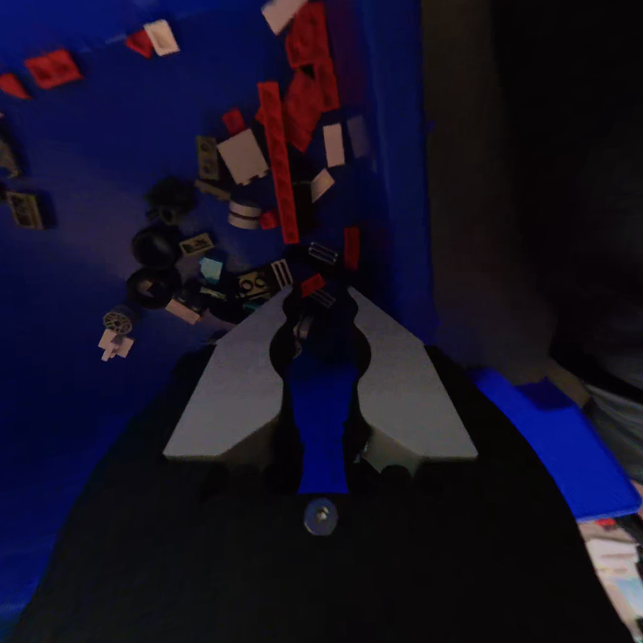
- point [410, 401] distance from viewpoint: 7.6 cm
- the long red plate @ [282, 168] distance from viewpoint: 12.8 cm
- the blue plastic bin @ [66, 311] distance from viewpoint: 16.5 cm
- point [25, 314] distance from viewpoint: 16.4 cm
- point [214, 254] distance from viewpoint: 15.3 cm
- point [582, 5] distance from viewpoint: 7.9 cm
